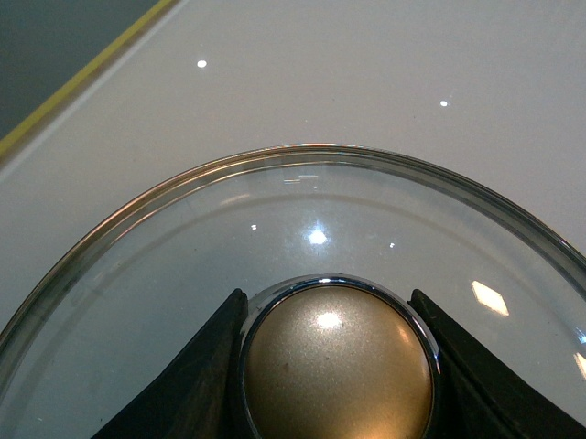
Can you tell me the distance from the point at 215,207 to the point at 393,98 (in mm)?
152

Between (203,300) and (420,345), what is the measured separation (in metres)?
0.106

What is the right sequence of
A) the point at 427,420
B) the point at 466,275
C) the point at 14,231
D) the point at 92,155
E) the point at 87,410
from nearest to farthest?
1. the point at 427,420
2. the point at 87,410
3. the point at 466,275
4. the point at 14,231
5. the point at 92,155

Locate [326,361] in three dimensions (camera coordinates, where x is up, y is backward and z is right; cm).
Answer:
(-2.8, -7.5, 0.7)

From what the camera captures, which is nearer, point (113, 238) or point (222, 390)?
point (222, 390)

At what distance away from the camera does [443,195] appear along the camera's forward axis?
0.172m

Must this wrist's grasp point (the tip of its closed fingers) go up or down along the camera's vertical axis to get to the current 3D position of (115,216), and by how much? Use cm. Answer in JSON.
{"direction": "up", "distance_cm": 2.5}

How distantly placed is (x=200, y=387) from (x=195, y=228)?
11.5cm

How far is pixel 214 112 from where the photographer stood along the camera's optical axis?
0.241m

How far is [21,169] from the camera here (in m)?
0.211

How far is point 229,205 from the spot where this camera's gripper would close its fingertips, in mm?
90

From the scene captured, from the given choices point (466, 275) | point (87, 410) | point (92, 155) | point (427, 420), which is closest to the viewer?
point (427, 420)

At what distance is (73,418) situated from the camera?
0.134 meters

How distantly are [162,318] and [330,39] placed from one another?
251 millimetres

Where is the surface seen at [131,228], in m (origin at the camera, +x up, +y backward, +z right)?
(-0.001, -0.158, -0.070)

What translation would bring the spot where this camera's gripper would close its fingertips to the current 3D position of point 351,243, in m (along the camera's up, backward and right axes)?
(0.013, -0.070, 0.019)

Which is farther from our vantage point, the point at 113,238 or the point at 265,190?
the point at 265,190

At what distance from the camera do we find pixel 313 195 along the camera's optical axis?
18.0 centimetres

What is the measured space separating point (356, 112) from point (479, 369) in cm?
20.1

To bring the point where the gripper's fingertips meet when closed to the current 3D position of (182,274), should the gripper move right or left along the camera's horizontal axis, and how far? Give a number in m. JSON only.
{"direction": "left", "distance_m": 0.058}

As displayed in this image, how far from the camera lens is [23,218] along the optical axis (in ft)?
0.626

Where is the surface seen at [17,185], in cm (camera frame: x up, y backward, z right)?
(2.3, -20.4, -15.5)

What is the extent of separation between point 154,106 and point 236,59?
7.6 centimetres

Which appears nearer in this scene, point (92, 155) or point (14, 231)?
point (14, 231)

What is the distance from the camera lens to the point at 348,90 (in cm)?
25.5

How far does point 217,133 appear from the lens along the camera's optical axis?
0.228 metres

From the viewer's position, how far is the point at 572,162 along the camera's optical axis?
21.5 centimetres
